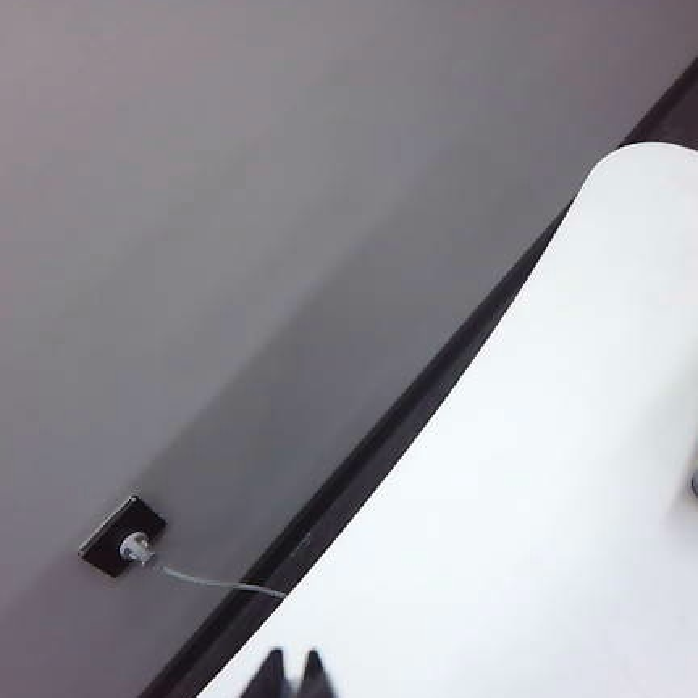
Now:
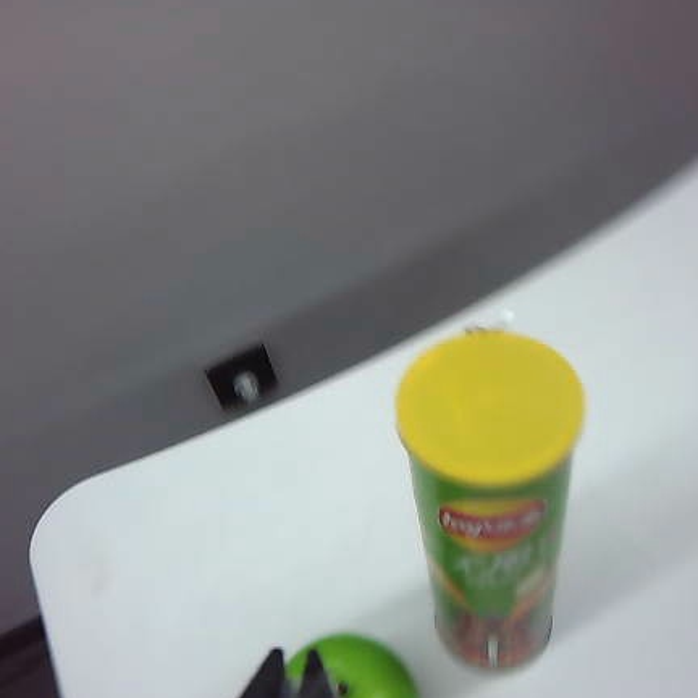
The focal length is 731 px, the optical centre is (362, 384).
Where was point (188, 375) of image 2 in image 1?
[64, 565]
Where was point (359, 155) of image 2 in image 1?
[174, 266]
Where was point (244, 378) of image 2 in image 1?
[130, 542]
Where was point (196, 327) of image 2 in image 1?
[53, 517]
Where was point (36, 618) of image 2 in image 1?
out of view
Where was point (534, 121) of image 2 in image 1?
[346, 158]
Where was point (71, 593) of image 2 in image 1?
out of view
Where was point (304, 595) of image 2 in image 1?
out of view
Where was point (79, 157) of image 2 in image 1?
out of view
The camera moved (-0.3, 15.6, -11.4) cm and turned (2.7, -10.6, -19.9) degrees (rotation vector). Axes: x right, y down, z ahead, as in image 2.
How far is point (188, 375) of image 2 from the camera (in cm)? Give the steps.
In image 1: (64, 565)
Lens distortion: small
With the camera's turn undone = (64, 565) rotated by (-2.7, 10.6, 19.9) degrees = (162, 505)
Disparity in y = 505 - 375 = 130 px
Pixels from centre = 505 - 384 = 121 px
Depth = (focal length × move down - pixels from centre × move ahead) / disparity = (731 × 15.6 - 121 × (-11.4)) / 130 = (11403.6 - (-1379.4)) / 130 = 12783 / 130 = 98.3 cm
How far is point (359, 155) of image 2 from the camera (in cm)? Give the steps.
In image 1: (174, 266)
Lens distortion: small
With the camera's turn undone = (174, 266) rotated by (-2.7, 10.6, 19.9) degrees = (355, 271)
Disparity in y = 271 - 155 = 116 px
Pixels from centre = 271 - 384 = -113 px
Depth = (focal length × move down - pixels from centre × move ahead) / disparity = (731 × 15.6 - (-113) × (-11.4)) / 116 = (11403.6 - 1288.2) / 116 = 10115.4 / 116 = 87.2 cm
